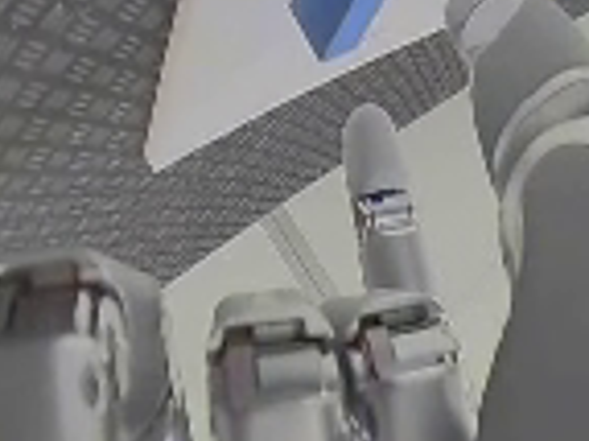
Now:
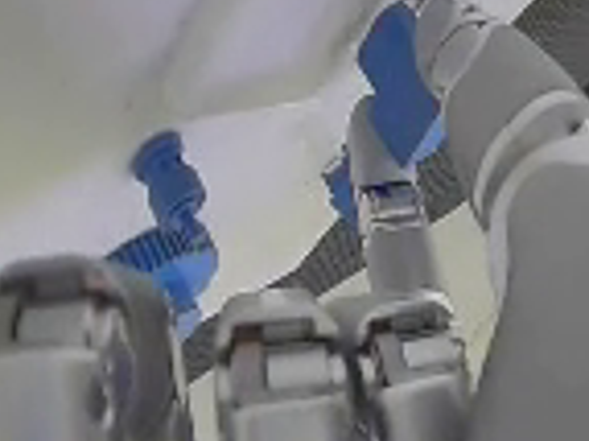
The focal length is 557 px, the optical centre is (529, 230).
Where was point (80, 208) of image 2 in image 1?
out of view
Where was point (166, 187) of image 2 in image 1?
out of view
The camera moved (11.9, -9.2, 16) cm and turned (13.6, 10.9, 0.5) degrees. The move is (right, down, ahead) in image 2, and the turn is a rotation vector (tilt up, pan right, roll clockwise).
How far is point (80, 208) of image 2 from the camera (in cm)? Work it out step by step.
Match in image 1: out of view, so can't triangulate
Depth ≈ 10.8 cm
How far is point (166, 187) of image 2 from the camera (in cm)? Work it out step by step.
Match in image 1: out of view, so can't triangulate
Depth ≈ 11.5 cm
